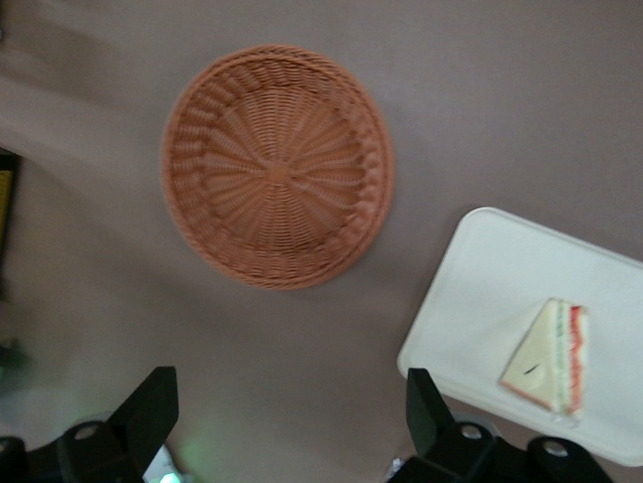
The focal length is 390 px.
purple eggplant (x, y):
no purple eggplant visible
measured depth of the spot at [138, 70] (inches):
21
basket in frame:
yep
